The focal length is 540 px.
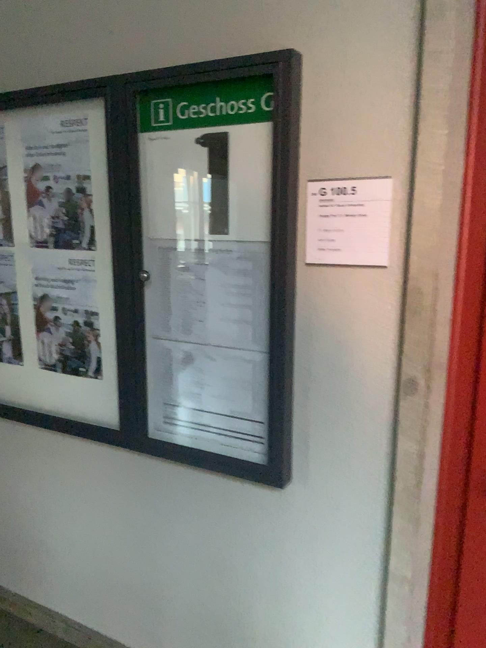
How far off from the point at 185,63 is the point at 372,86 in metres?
0.52

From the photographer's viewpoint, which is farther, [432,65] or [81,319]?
[81,319]

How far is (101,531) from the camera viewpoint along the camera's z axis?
1.95 meters

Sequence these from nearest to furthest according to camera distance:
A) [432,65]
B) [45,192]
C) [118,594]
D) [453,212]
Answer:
1. [432,65]
2. [453,212]
3. [45,192]
4. [118,594]

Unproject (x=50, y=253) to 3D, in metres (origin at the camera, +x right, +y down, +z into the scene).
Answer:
(-0.65, -0.22, 1.83)

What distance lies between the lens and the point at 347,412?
1.42 m

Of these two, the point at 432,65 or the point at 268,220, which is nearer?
the point at 432,65

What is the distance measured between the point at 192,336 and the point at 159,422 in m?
0.32

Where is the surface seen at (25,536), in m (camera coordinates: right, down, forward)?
(-0.87, 0.88, 2.17)

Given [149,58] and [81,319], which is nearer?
[149,58]

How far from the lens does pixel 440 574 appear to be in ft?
4.69

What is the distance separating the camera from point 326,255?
54.1 inches

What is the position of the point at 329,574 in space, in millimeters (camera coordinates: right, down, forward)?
(246, 729, 1524)

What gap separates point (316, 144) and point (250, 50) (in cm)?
30

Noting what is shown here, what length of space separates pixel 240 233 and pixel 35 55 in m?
0.93

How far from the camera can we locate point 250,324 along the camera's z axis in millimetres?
1508

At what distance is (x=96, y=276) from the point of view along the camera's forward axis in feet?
5.76

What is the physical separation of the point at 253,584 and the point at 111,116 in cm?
148

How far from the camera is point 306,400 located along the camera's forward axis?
146cm

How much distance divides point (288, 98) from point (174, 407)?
3.11 ft

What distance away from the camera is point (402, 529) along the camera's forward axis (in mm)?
1359

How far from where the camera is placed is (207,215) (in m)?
1.52

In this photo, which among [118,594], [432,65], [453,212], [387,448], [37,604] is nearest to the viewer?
[432,65]
